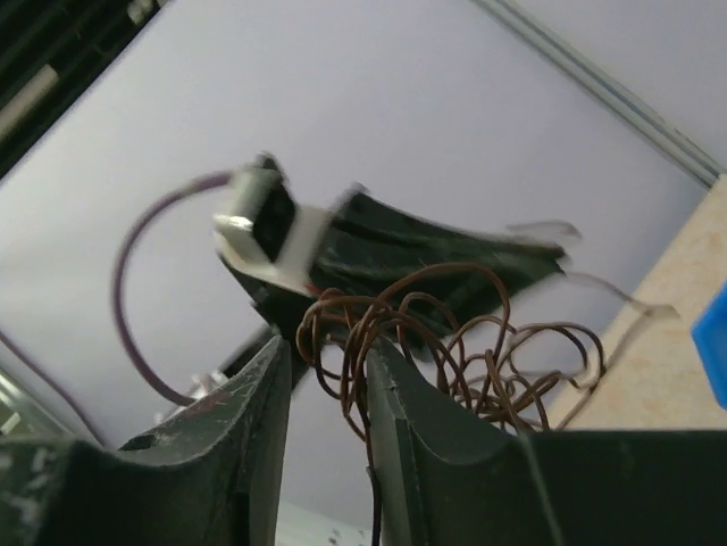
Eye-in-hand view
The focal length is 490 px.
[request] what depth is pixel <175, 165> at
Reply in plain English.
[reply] It's 81.8 centimeters away.
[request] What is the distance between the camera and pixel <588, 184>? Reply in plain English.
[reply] Pixel <588, 184> sits about 86.8 centimeters away.
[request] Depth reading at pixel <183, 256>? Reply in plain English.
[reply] The camera is 78.4 centimeters from pixel <183, 256>.
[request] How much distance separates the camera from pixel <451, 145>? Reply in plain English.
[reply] The camera is 85.9 centimeters from pixel <451, 145>.
